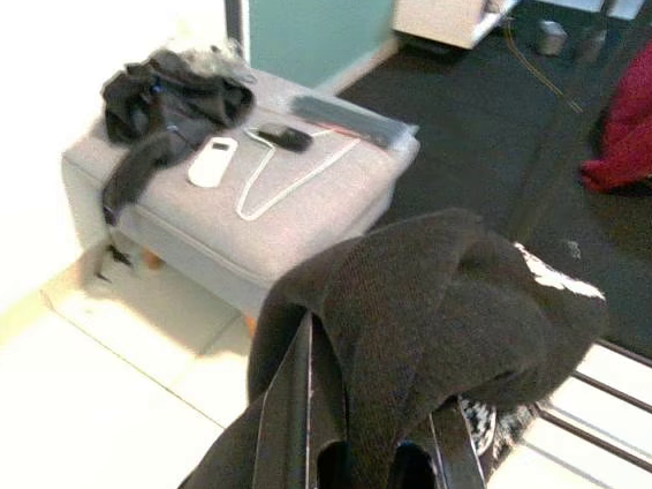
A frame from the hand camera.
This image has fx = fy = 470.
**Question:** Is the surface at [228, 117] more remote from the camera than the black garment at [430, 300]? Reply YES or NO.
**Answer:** YES

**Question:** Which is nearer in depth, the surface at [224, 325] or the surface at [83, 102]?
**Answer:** surface at [83, 102]

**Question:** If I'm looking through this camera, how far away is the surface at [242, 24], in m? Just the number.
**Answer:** 1.206

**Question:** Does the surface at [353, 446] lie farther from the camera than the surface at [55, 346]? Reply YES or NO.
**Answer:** NO

